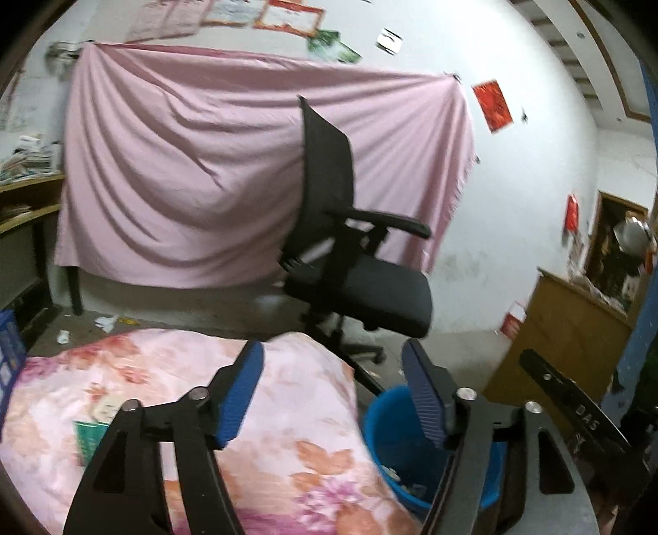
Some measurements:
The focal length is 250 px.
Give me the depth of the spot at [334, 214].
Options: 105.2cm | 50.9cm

50.9cm

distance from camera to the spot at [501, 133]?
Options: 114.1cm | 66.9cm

114.1cm

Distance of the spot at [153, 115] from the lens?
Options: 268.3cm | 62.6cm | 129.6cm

62.6cm

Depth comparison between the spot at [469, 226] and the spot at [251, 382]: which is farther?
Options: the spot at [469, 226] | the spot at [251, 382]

the spot at [469, 226]

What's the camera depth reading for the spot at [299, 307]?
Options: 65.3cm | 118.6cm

118.6cm

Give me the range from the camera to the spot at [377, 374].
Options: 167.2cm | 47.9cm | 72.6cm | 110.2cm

110.2cm

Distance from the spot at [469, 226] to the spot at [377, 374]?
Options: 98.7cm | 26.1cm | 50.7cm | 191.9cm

98.7cm

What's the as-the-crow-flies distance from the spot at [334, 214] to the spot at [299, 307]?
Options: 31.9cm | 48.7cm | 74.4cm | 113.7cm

74.4cm

